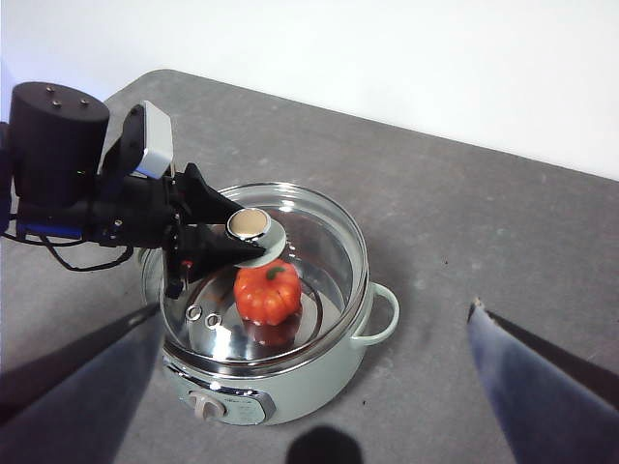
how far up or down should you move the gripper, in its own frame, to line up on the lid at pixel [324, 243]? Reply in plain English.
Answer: The TCP, moving up or down in the gripper's own frame to center on the lid at pixel [324, 243], needs to go 0.136 m down.
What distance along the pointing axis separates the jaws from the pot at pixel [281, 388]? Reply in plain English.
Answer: Projected onto the approach axis, the distance from the fingertips to the pot at pixel [281, 388] comes to 0.210 m.
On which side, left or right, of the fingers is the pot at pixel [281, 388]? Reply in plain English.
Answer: For alignment with the pot at pixel [281, 388], the direction of travel is left.
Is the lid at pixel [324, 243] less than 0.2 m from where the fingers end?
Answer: no
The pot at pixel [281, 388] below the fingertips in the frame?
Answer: Yes.
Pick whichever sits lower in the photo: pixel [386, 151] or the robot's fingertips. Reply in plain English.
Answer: In the photo, the robot's fingertips appear lower than pixel [386, 151].
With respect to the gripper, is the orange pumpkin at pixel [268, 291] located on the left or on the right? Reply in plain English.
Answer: Relative to my fingers, the orange pumpkin at pixel [268, 291] is on my left.
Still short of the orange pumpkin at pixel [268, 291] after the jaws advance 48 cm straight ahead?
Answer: no
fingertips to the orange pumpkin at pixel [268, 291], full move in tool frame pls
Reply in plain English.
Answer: The TCP reaches the orange pumpkin at pixel [268, 291] after a tool-frame translation of 0.053 m left, 0.165 m down and 0.310 m forward.
